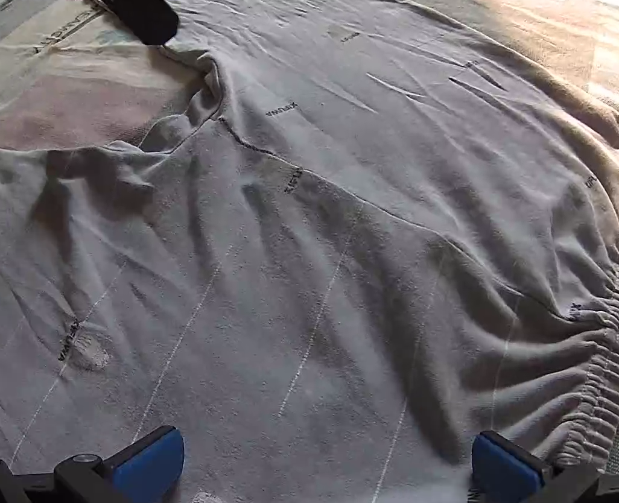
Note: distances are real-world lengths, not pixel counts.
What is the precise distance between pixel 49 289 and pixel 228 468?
0.124 meters

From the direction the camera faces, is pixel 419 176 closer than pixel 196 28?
Yes

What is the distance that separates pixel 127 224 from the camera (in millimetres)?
205

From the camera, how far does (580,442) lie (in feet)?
0.416

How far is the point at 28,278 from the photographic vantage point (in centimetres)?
19.6

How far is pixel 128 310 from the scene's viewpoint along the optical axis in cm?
18.1

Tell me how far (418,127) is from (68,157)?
0.632ft

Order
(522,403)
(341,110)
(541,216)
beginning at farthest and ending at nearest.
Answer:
(341,110)
(541,216)
(522,403)

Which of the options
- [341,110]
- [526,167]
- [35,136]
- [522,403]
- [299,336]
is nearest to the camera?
[522,403]

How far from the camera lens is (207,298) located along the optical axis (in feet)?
0.594

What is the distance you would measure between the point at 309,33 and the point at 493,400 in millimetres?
277

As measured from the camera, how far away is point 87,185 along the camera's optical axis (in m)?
0.220

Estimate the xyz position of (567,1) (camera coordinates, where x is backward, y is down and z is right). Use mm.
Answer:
(-367, -282, 263)

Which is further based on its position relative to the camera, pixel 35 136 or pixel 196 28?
pixel 196 28

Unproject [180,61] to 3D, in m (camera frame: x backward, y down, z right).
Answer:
(-0.301, -0.143, -0.094)

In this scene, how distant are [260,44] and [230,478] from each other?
0.914 ft

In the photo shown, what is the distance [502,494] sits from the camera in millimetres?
101

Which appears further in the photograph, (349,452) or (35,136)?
(35,136)

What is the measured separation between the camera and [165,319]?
6.97 inches

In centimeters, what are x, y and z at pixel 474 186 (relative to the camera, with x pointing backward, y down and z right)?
(-20.4, -3.3, 7.8)

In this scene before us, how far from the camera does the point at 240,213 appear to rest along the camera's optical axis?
0.202 metres

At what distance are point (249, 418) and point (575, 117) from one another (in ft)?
0.848

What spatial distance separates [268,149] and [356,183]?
48 mm
